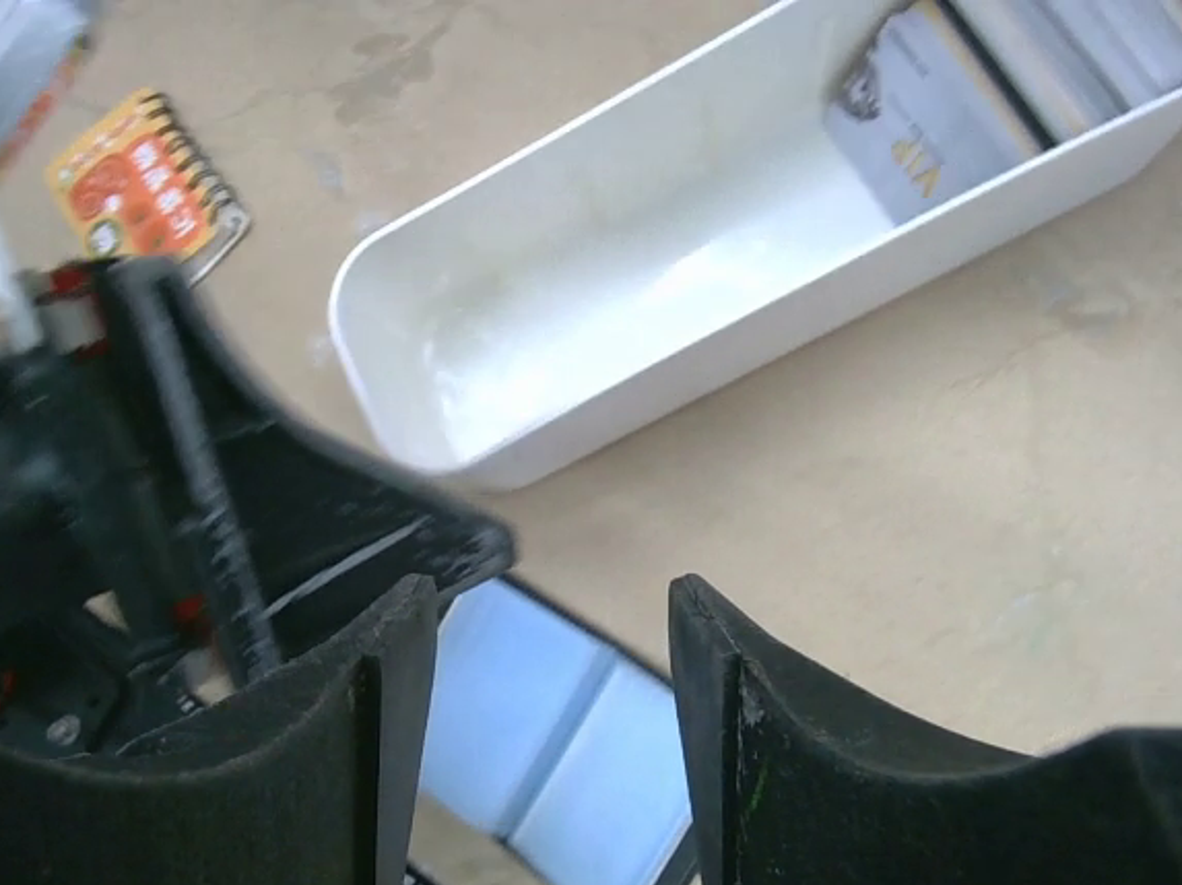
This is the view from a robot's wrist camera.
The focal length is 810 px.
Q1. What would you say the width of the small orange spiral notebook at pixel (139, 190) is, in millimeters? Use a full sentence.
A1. From the image, the width of the small orange spiral notebook at pixel (139, 190) is estimated at 85 millimeters.

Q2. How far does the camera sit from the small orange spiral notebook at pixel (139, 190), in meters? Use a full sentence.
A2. The small orange spiral notebook at pixel (139, 190) is at a depth of 0.431 meters.

